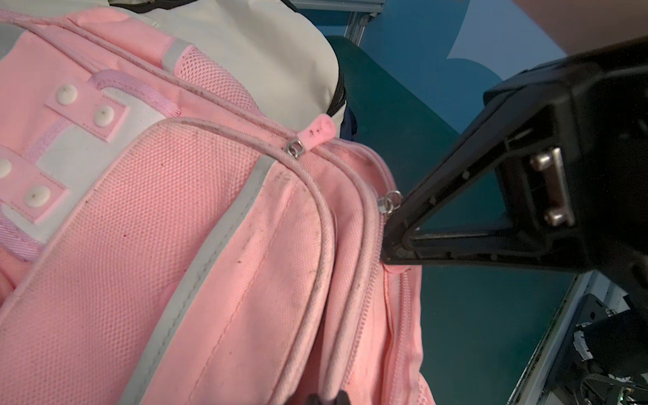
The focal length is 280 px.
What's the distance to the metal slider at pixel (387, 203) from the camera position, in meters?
0.128 m.
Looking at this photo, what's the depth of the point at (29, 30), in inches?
7.1 in.
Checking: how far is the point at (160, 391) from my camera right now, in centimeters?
9.5 cm.
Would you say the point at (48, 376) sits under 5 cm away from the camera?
No.
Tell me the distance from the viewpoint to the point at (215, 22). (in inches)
14.6 in.
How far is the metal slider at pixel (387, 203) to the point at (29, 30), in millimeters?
234 mm.
